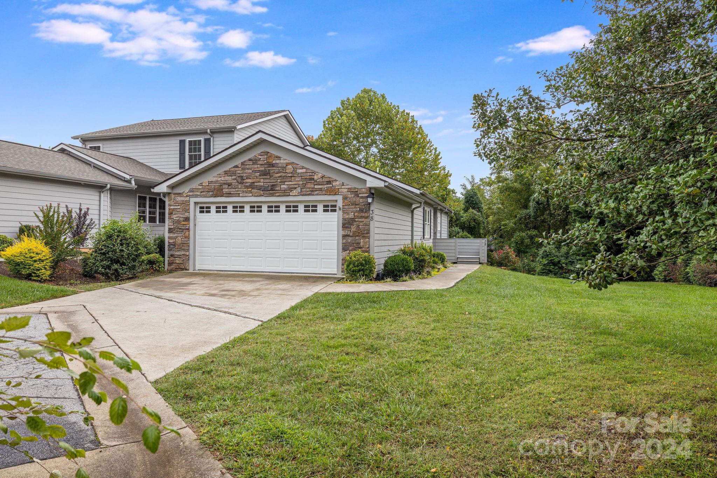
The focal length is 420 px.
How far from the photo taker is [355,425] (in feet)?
10.8

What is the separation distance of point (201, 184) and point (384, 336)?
9.40 m

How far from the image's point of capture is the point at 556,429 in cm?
320

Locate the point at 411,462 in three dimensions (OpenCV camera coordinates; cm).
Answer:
(36, 152, 283)

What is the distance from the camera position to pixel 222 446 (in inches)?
118

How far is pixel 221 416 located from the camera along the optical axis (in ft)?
11.2

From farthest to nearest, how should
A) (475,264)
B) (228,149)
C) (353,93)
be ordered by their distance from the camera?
1. (353,93)
2. (475,264)
3. (228,149)

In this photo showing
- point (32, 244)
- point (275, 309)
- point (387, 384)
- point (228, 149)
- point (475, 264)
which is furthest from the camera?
point (475, 264)

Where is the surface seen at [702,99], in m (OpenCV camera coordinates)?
(2.93, -1.19, 3.54)

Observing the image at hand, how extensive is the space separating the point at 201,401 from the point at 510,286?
9.00 meters

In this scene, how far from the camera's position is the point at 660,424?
3.23 meters

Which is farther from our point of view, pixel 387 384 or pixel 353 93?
pixel 353 93

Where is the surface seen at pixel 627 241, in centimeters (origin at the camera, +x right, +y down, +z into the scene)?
(235, 2, 363)

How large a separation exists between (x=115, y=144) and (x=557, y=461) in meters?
22.8

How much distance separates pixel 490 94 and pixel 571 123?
1.10m

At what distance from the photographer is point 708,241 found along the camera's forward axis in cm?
305

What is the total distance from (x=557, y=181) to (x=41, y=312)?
800cm

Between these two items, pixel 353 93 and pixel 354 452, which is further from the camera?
pixel 353 93

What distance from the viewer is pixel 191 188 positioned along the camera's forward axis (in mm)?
12961

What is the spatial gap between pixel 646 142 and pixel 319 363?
153 inches

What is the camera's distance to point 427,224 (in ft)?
63.7

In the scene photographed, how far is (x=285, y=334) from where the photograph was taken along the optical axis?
5.82 metres
